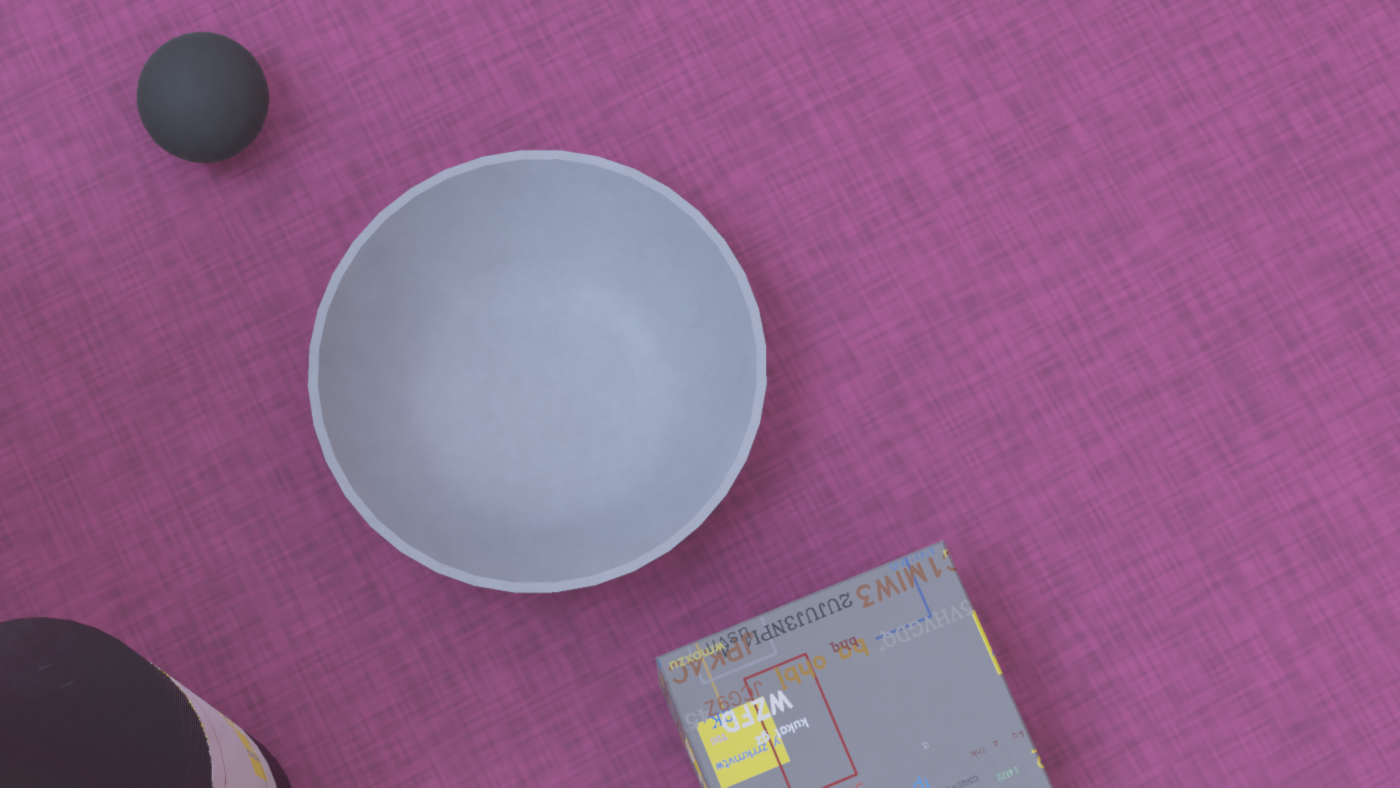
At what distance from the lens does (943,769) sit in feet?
2.51

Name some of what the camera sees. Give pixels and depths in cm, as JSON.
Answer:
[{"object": "ball", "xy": [202, 97], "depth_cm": 83.4}]

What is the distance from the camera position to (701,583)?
83.6 cm

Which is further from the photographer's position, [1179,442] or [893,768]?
[1179,442]

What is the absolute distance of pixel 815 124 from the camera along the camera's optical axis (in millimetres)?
875

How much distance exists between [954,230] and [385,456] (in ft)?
0.66

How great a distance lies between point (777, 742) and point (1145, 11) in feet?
0.95

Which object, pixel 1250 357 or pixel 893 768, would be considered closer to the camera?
pixel 893 768

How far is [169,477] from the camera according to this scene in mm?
845

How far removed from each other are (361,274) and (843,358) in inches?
6.26

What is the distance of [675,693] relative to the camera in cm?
77.0

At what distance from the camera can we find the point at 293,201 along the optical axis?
86.8 centimetres

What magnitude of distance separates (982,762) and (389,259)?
24.6 centimetres

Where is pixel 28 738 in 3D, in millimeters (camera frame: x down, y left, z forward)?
(76, 148, 575)

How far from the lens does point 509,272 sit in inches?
33.61

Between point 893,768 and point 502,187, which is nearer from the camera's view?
point 893,768

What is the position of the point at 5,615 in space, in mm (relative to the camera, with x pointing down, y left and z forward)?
(71, 222, 834)

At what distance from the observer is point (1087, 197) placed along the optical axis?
2.848ft
